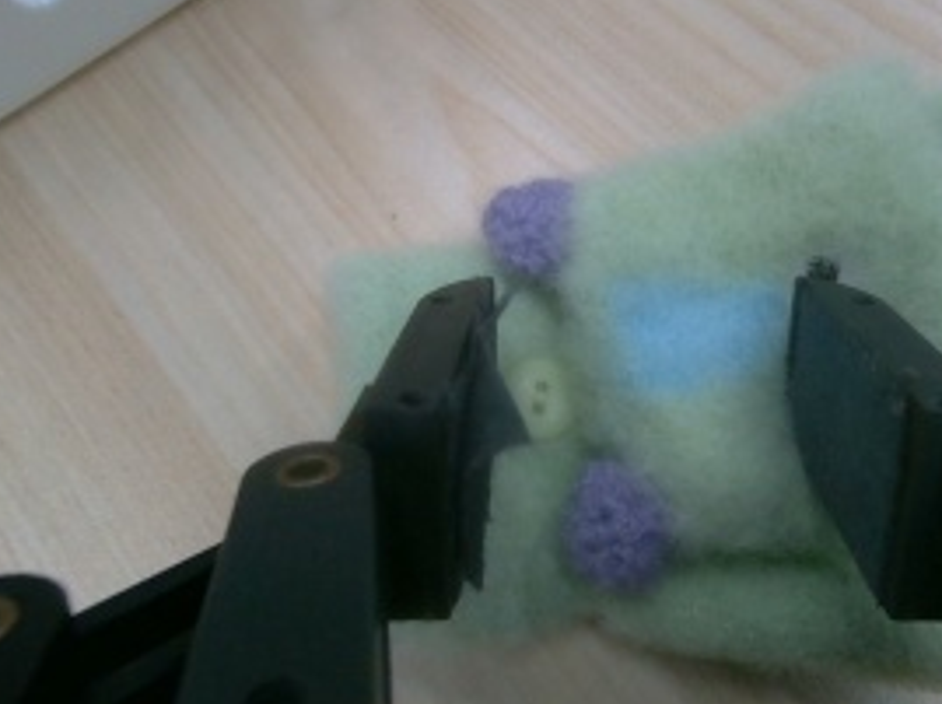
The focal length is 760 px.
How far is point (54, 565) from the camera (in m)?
0.117
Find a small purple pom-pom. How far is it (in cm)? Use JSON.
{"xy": [618, 523], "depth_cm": 10.2}
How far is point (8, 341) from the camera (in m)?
0.131
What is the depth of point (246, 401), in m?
0.125
